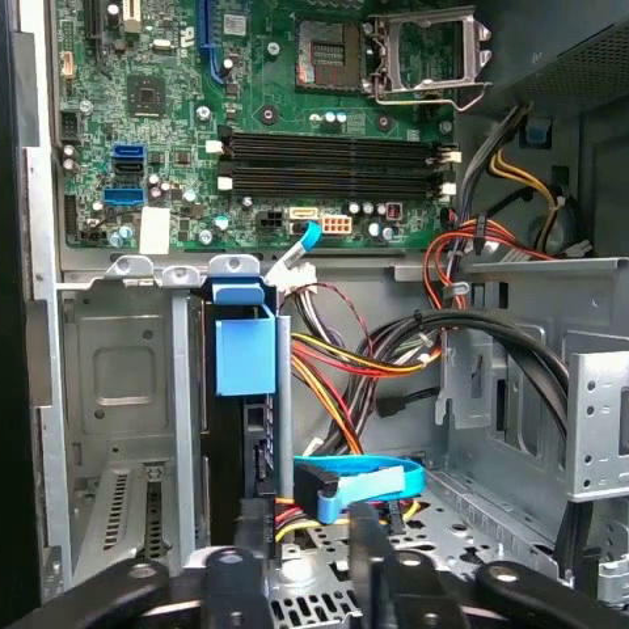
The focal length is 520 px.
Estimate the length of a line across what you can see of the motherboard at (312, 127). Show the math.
Real size ≈ 23.9 cm
Edge pixels: (58, 127), (452, 127)
Size in the image = 452 − 58 = 394 px
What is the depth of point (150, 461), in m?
0.323
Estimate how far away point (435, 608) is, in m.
0.089
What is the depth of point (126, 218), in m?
0.296
